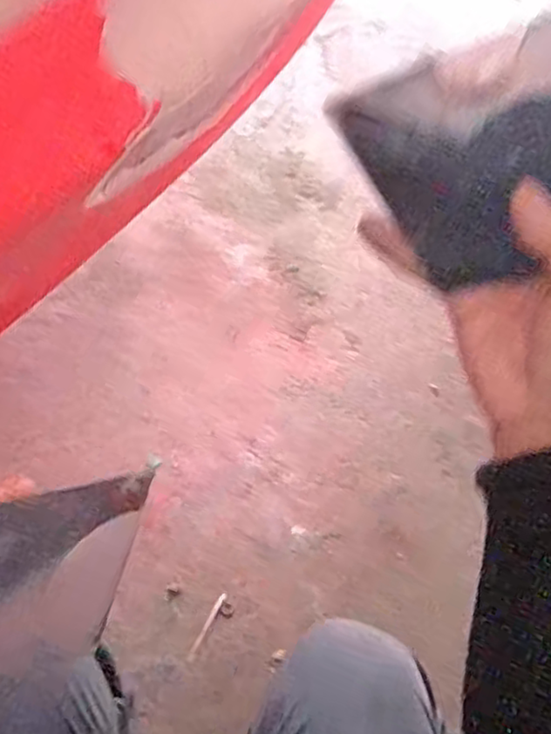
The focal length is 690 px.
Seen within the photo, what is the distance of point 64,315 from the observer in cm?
103.0

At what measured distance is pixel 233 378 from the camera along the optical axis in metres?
0.968

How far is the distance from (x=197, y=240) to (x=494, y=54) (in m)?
0.826

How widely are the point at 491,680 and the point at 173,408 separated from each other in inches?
27.20

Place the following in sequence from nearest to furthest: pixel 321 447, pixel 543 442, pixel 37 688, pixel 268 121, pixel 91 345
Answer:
pixel 543 442, pixel 37 688, pixel 321 447, pixel 91 345, pixel 268 121

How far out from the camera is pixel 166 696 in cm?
77.2

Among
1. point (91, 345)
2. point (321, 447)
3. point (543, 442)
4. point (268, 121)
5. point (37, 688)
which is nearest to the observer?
point (543, 442)

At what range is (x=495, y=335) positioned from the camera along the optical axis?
316mm

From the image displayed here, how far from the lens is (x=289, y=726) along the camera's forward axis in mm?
486

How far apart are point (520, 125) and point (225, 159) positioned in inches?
36.96

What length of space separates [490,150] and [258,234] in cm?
79.8

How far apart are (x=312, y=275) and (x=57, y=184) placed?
30.70 inches

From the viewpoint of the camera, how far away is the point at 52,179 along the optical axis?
260 mm

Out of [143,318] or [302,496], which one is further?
[143,318]

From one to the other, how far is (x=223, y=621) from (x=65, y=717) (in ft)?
1.064

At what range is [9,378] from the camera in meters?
0.982

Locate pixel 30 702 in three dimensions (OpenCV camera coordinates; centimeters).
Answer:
(-18.3, 25.0, 50.6)

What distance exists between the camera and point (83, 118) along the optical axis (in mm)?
254

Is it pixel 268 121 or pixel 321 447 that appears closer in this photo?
pixel 321 447

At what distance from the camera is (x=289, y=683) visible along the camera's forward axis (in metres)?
0.510

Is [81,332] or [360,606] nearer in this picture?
[360,606]

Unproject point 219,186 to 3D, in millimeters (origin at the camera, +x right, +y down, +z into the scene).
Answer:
(-88, -285, 1144)

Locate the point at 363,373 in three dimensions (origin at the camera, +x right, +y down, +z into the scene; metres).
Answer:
(0.122, 0.010, 0.954)
